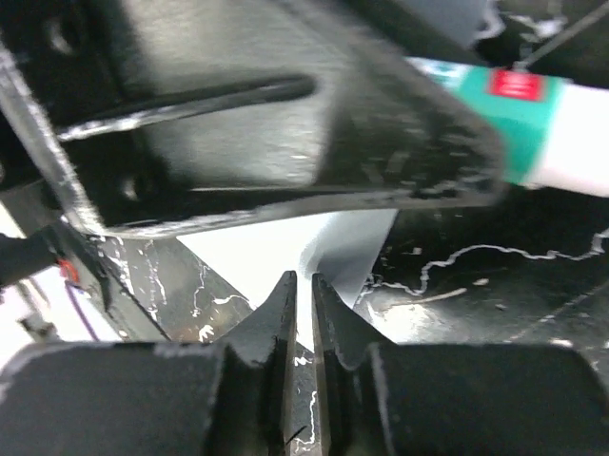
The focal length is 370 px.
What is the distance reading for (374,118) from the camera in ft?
0.20

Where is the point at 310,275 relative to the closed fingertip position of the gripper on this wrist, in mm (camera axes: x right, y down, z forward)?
(3, -1, 3)

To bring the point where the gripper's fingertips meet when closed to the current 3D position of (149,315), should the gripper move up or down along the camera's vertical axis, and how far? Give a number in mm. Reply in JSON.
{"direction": "down", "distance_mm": 55}

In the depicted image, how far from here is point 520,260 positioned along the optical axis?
3.84 inches

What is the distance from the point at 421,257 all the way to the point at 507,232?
0.091 feet

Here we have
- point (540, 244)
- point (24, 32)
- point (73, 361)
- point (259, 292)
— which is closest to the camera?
point (73, 361)

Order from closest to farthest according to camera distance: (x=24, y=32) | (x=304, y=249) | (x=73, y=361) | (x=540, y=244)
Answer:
(x=73, y=361) → (x=24, y=32) → (x=540, y=244) → (x=304, y=249)

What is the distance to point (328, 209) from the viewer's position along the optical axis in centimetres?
7.3

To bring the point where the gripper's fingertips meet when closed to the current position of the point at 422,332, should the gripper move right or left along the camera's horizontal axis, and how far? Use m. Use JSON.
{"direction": "right", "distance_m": 0.042}

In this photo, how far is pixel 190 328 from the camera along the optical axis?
276 millimetres

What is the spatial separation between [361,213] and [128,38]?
79 mm

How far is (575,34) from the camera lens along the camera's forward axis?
0.234ft

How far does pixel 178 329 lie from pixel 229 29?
27.5 centimetres

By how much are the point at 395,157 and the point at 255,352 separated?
0.151ft

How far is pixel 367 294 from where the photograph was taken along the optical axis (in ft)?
0.46

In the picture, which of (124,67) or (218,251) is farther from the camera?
(218,251)

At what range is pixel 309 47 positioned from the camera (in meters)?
0.06

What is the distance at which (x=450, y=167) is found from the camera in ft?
0.20

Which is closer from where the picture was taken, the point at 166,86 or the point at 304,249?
the point at 166,86

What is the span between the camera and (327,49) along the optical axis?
59 mm

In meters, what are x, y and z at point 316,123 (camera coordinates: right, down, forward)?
(0.001, -0.019, 0.066)

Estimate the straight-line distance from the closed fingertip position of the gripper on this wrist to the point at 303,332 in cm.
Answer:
4.0

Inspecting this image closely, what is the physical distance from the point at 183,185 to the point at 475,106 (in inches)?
2.43

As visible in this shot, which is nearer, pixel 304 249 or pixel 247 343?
pixel 247 343

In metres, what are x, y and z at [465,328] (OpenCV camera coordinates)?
(0.050, 0.031, 0.118)

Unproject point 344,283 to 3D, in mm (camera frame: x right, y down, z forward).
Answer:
(14, 20, 142)
